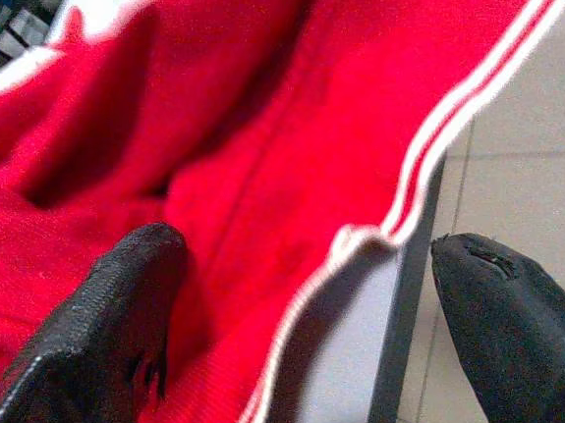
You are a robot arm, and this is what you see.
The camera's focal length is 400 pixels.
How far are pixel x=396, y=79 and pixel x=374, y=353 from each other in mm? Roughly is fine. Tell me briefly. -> About 71 millimetres, straight-line.
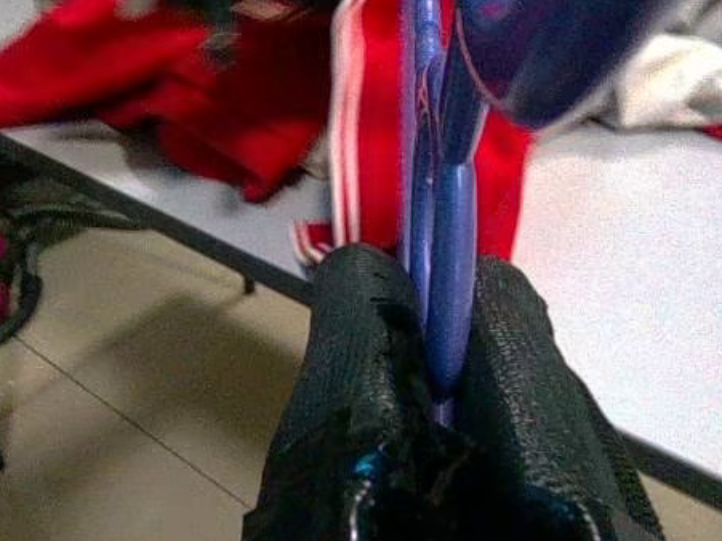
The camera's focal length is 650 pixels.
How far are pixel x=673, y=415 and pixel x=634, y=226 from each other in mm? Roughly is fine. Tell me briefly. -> About 138 millimetres, straight-line.
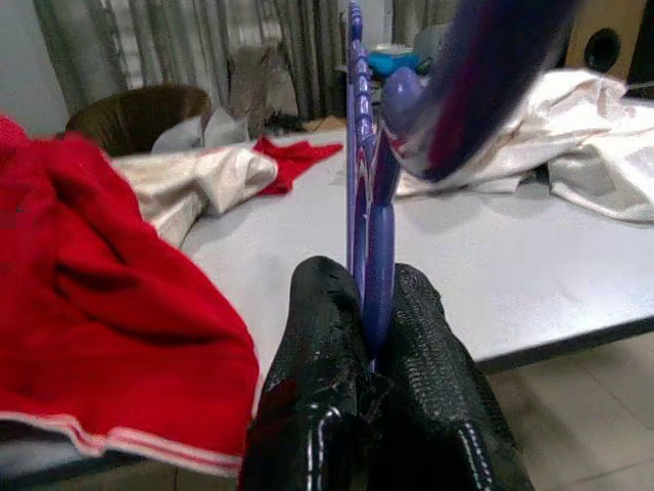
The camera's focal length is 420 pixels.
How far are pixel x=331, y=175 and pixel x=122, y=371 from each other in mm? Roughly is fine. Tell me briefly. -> About 421 millimetres, straight-line.
